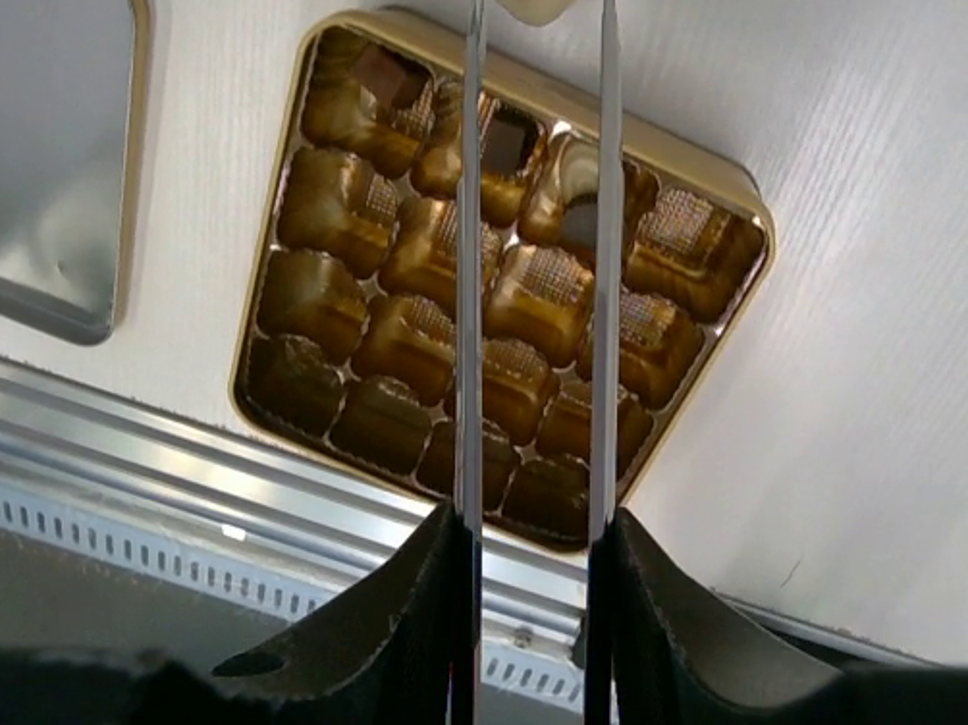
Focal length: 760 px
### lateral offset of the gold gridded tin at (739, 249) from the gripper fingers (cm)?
That's 7 cm to the right.

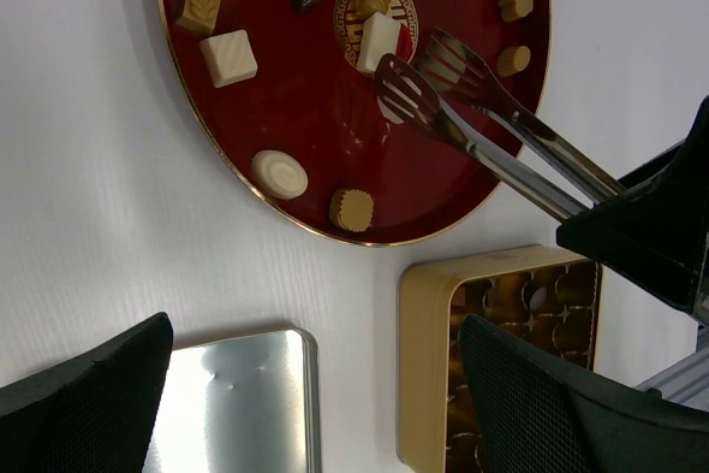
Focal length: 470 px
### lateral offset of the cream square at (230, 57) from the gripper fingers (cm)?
That's 5 cm to the left.

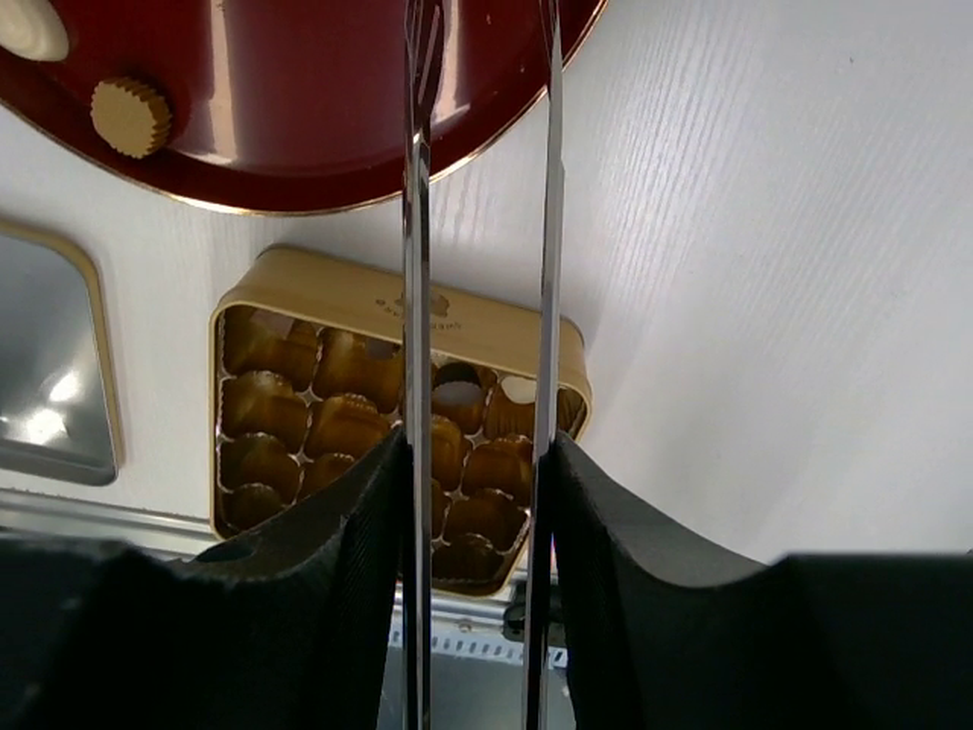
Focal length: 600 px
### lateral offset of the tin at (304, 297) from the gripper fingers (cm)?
That's 8 cm to the left.

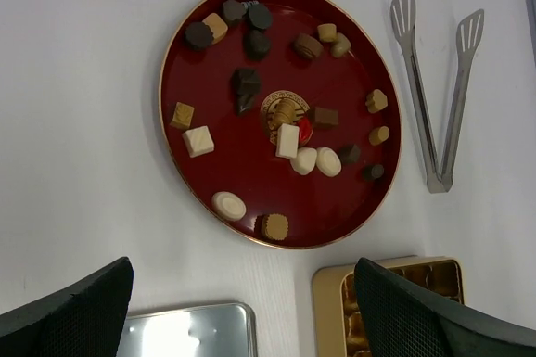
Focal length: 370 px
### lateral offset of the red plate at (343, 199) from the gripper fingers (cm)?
That's 12 cm to the right.

